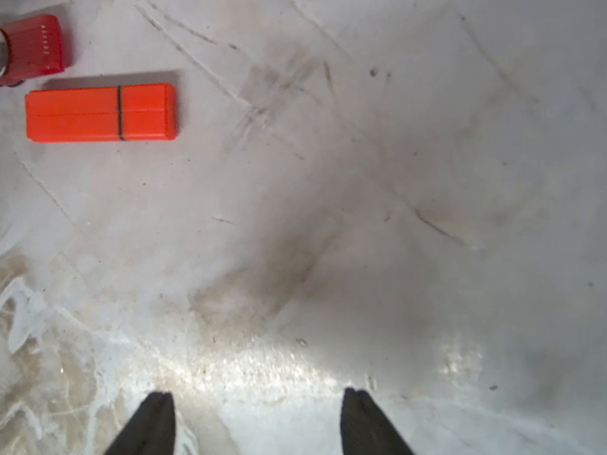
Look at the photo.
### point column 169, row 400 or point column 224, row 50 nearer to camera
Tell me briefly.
Point column 169, row 400, it seems.

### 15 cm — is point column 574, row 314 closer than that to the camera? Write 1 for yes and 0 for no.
1

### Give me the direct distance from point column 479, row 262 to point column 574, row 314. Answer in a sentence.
That's roughly 2.7 cm.

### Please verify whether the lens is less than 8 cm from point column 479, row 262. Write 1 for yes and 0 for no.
0

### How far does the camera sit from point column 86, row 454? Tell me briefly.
Roughly 14.9 cm from the viewpoint.

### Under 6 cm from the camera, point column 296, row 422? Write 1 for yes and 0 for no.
0

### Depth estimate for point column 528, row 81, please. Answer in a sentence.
The camera is 10.7 cm from point column 528, row 81.

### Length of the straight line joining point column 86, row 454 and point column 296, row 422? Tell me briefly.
Approximately 8.7 cm.

